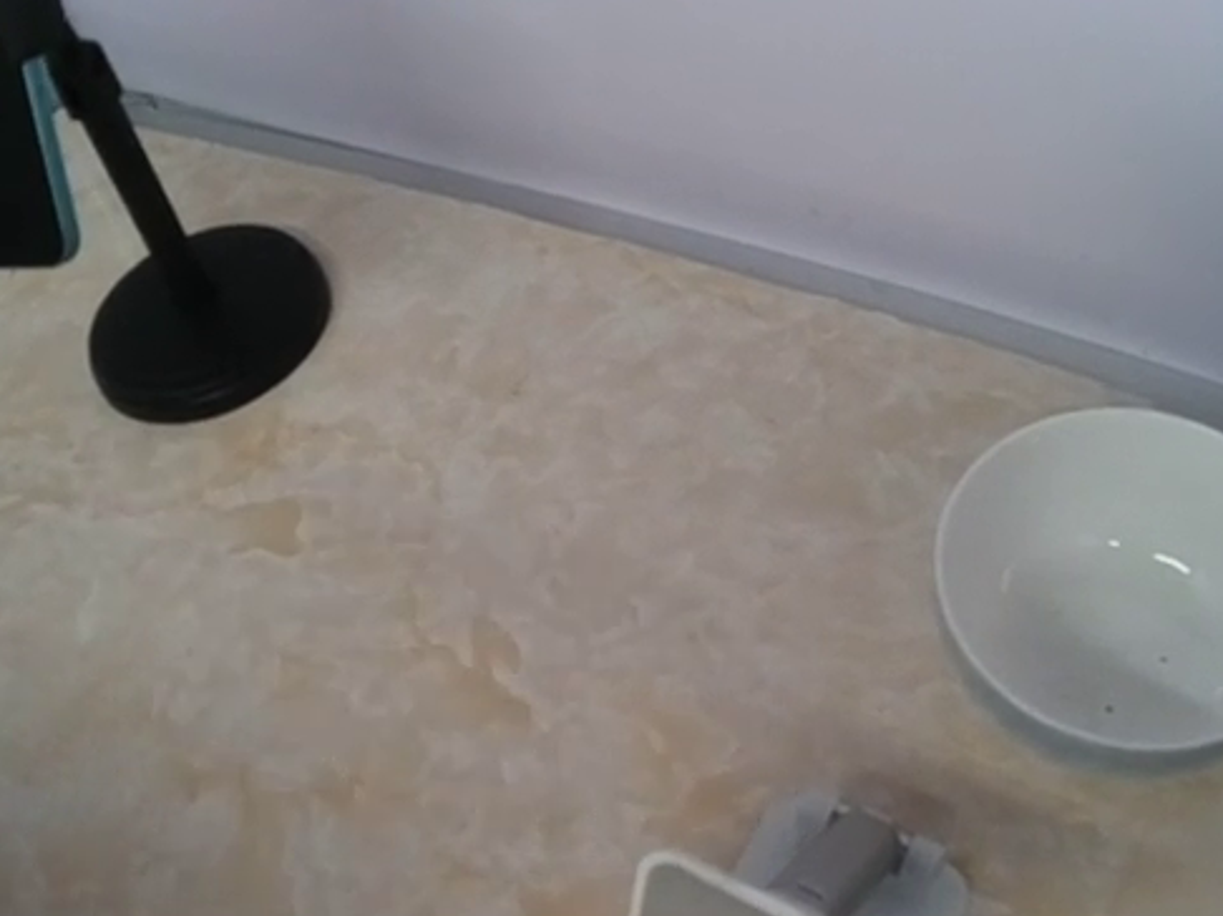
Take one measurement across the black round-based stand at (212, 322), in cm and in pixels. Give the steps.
Actual size ≈ 11.0 cm
Endpoints: (99, 380), (321, 268)
Size in the image = √((321 − 99)² + (380 − 268)²) = 249 px
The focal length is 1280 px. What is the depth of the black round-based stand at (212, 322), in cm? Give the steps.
Depth = focal length × actual size / size in the image = 1280 × 11.0 / 249 = 56.5 cm
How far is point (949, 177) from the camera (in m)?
0.483
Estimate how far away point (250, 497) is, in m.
0.501
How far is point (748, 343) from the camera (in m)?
0.510
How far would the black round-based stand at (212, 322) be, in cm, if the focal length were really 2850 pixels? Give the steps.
Depth = focal length × actual size / size in the image = 2850 × 11.0 / 249 = 125.9 cm
